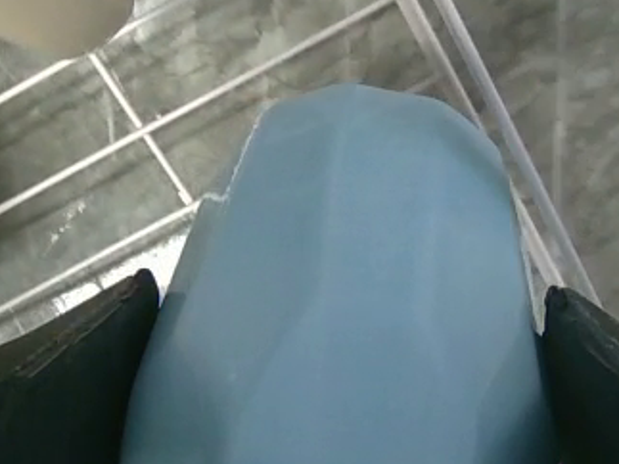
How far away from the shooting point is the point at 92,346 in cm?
11.5

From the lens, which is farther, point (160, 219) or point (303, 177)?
point (160, 219)

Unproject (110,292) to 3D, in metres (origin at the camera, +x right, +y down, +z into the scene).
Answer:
(-0.035, 0.011, 0.137)

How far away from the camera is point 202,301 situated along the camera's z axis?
12.6 centimetres

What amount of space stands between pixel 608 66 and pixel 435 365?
184 mm

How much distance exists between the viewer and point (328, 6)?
249mm

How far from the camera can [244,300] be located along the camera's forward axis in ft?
0.400

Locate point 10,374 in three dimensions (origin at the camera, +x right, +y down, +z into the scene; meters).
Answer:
(-0.037, 0.018, 0.098)

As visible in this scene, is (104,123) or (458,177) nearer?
(458,177)

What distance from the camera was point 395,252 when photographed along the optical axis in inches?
4.97

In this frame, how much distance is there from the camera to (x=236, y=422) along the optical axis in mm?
105

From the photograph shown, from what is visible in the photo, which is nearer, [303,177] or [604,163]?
[303,177]

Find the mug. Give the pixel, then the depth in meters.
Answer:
(340, 359), 0.109 meters

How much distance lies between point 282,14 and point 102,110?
70 mm

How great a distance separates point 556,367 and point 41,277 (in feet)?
0.701

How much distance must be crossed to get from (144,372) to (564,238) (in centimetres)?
19.6

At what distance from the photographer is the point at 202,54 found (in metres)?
0.256

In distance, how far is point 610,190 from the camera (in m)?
0.269
